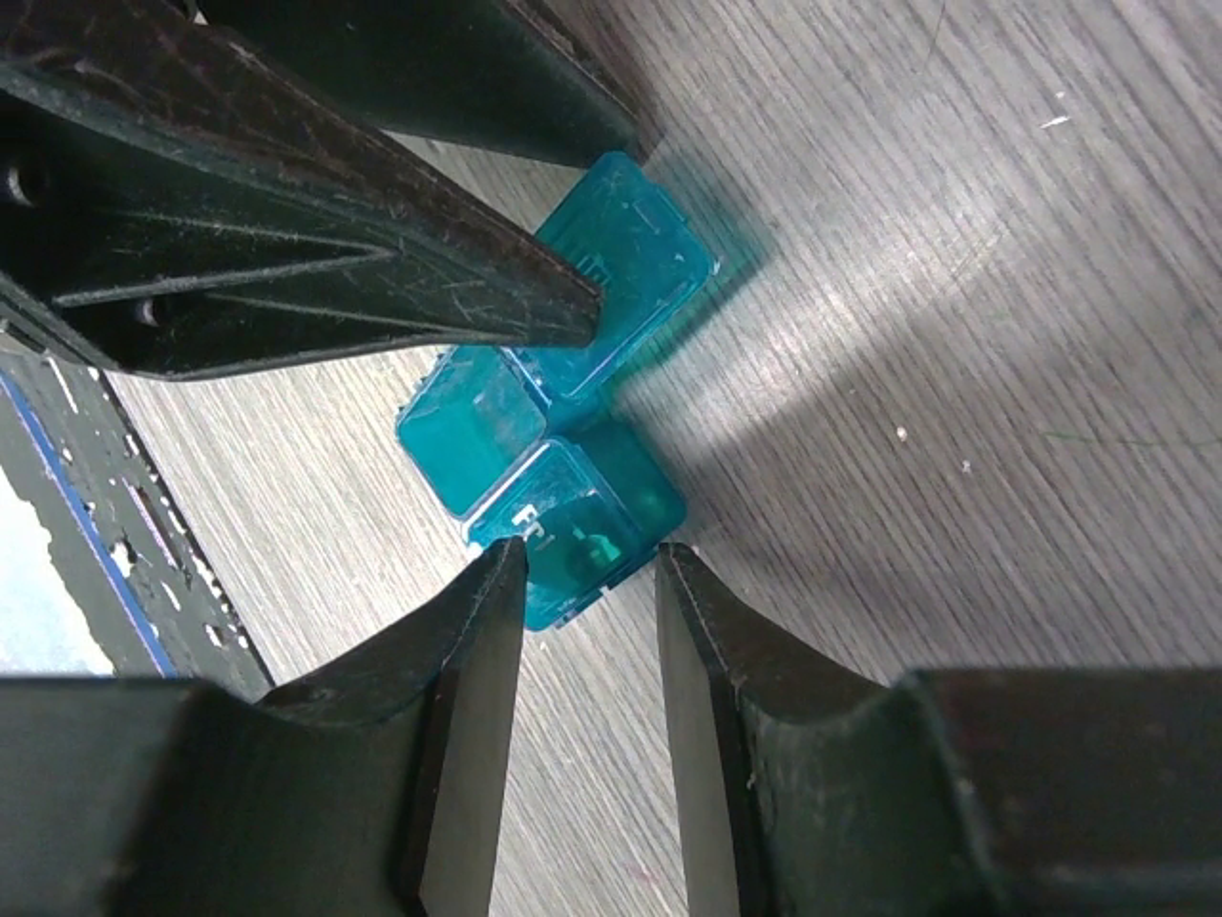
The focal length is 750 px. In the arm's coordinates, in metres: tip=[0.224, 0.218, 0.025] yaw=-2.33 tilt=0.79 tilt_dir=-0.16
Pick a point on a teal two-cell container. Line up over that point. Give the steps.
Teal two-cell container: at (510, 434)
Spot straight below the gripper: (589, 557)
Offset right in the image ≈ -0.016 m
Offset up in the image ≈ 0.024 m
Image right, in the arm's axes = (cos(yaw), sin(yaw)) = (cos(-2.33), sin(-2.33)) = (-0.688, -0.725)
Image up, in the arm's axes = (-sin(yaw), cos(yaw)) = (0.725, -0.688)
Move = offset right · image right + offset up · image up = -0.016 · (-0.688, -0.725) + 0.024 · (0.725, -0.688) = (0.028, -0.005) m
Target = tip + move = (0.224, 0.218) + (0.028, -0.005) = (0.252, 0.213) m
Distance to move = √(0.028² + (-0.005)²) = 0.028 m
Already lined up (within 0.02 m)? 0.028 ≥ 0.02, so no
